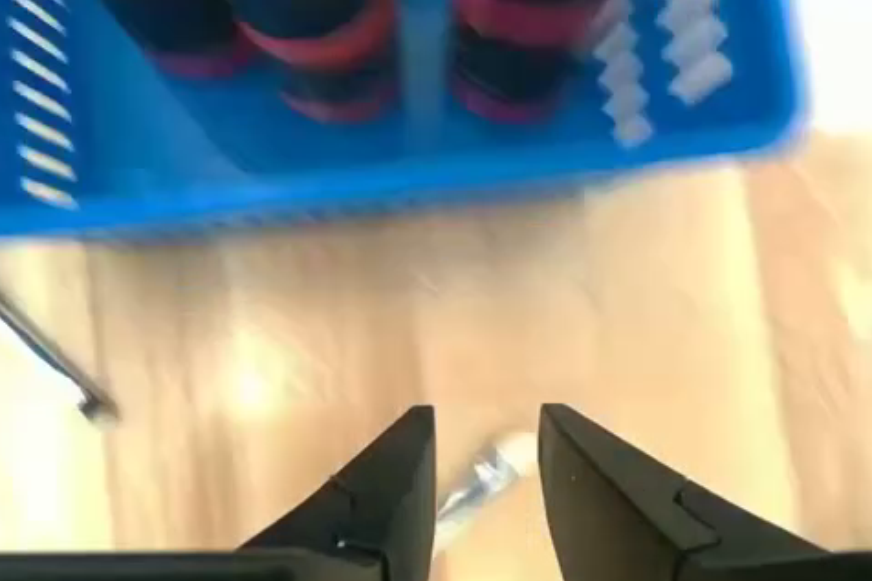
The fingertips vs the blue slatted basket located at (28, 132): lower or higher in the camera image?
lower
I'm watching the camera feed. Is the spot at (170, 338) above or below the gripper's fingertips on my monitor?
above
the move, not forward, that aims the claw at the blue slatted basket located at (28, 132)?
4in to the left, 2in up
